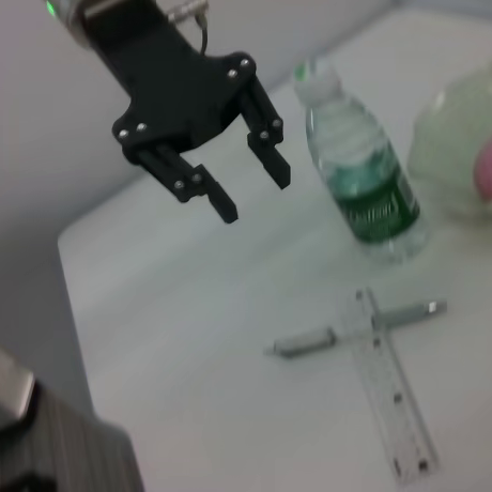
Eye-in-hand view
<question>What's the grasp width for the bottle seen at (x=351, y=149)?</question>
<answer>5.7 cm</answer>
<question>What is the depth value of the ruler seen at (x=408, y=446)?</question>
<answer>40.2 cm</answer>
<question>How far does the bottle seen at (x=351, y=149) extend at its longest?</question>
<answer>17.5 cm</answer>
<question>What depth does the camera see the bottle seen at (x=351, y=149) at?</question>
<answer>47.2 cm</answer>
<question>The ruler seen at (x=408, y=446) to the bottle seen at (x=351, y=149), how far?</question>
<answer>20.8 cm</answer>
